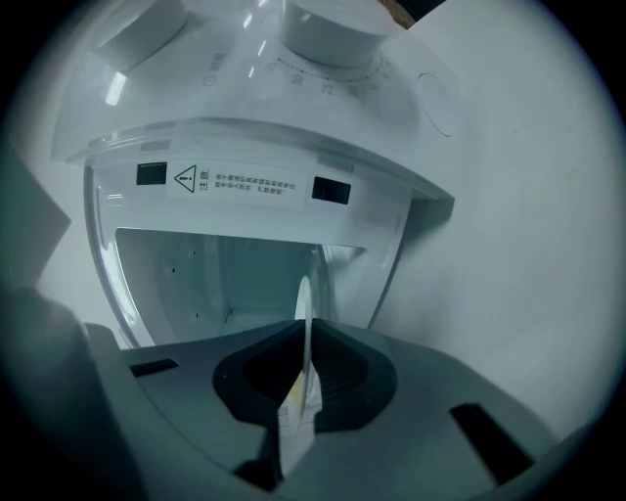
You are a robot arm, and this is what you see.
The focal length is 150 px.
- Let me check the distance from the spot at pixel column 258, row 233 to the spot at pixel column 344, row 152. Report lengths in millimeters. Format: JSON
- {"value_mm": 61}
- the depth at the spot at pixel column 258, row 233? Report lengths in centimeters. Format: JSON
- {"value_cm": 7.9}
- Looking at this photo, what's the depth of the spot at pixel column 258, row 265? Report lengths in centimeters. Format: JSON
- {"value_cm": 33.8}
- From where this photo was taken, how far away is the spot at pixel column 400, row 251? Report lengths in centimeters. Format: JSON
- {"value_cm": 12.0}
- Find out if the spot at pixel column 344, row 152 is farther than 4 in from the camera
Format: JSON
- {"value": false}
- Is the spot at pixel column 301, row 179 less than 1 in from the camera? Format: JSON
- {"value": false}
